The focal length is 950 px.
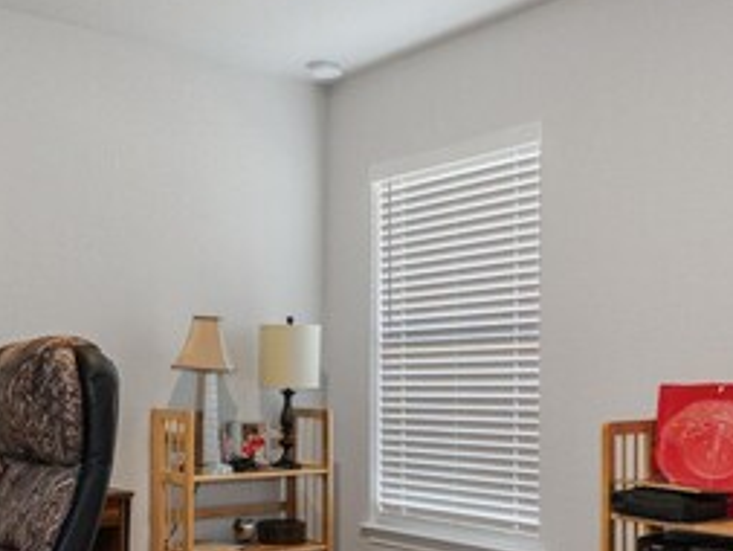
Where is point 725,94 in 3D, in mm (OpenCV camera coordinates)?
(1106, -547, 3201)

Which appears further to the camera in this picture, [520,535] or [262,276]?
[262,276]

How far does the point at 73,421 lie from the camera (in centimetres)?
172

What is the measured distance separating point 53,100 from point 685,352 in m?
2.49

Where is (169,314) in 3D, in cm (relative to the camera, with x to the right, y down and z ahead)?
(-84, 17, 396)

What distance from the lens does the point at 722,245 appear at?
316 cm

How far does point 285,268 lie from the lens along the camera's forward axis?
438cm

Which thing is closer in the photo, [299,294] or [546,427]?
[546,427]

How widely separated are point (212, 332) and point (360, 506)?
1120 mm

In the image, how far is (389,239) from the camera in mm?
4263

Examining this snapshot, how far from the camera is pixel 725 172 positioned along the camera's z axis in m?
3.18

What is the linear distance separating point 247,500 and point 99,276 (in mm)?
1203

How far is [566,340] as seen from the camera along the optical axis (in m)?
3.55

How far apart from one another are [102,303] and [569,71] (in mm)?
1969

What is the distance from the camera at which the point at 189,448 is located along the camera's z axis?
11.7 ft

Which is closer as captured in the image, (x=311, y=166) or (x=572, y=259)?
(x=572, y=259)

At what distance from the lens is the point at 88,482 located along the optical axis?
5.56ft

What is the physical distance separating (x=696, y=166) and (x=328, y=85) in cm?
192

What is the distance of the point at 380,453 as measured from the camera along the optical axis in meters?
4.21

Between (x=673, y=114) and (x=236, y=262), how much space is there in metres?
1.86

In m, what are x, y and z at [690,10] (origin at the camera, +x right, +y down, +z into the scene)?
(1.02, -0.83, 3.30)
